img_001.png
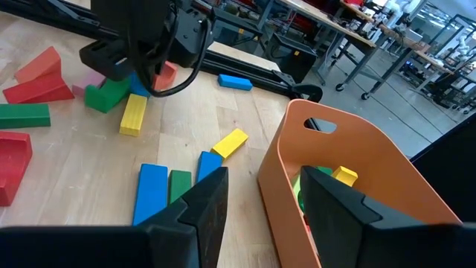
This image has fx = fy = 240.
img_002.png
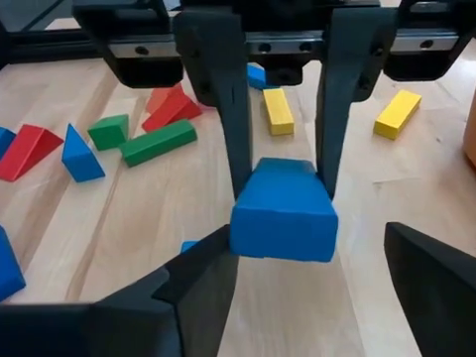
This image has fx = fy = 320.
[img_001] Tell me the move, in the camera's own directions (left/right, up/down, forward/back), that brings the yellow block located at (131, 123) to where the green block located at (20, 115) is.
90 mm left / 5 mm up / 57 mm back
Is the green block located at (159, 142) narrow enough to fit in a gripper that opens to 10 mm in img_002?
No
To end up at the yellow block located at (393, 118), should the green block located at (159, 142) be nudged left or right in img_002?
Right
